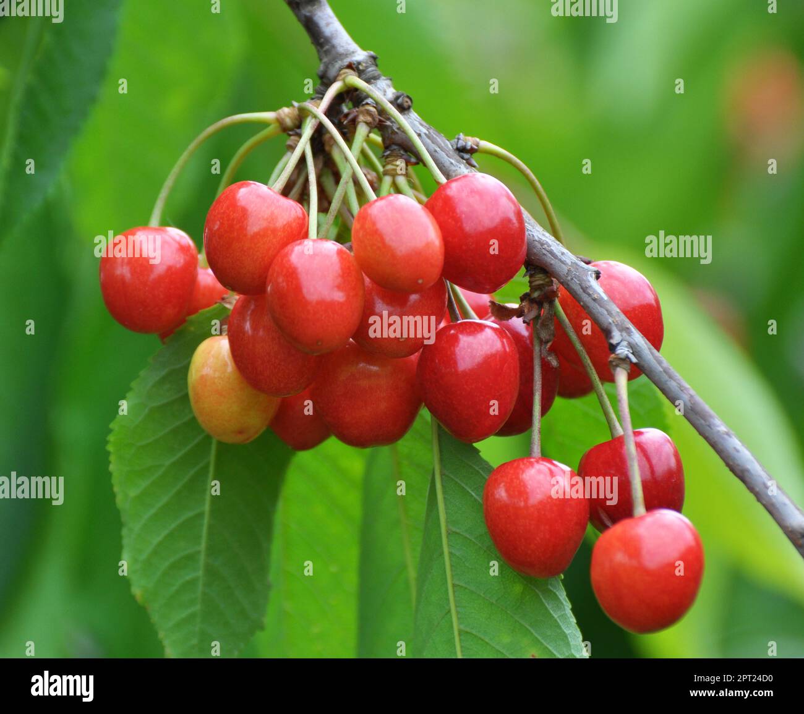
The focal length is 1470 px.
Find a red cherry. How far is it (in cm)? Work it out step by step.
Position in the image: (535, 515)
Opposite edges: (519, 459), (551, 577)
Span in pixels = sqrt((551 - 519)^2 + (577 - 459)^2) = 122 px
Physical span: about 2.3 cm
Distance from the camera = focal length * physical span / span in pixels = 1470 * 2.3 / 122 = 27.7 cm
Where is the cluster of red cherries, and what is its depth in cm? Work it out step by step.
Position in the image: (389, 376)
Opposite edges: (128, 230), (698, 539)
Span in pixels = sqrt((698 - 128)^2 + (539 - 230)^2) = 648 px
Physical span: about 12.5 cm
Distance from the camera = focal length * physical span / span in pixels = 1470 * 12.5 / 648 = 28.4 cm
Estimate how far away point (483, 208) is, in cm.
27.5
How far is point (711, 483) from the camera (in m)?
0.377
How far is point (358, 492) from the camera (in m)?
0.369
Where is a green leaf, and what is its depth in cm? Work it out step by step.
Position in the image: (185, 511)
Opposite edges: (169, 340), (222, 654)
Span in pixels = sqrt((222 - 169)^2 + (654 - 340)^2) = 318 px
Physical span: about 7.3 cm
Distance from the camera = focal length * physical span / span in pixels = 1470 * 7.3 / 318 = 33.7 cm
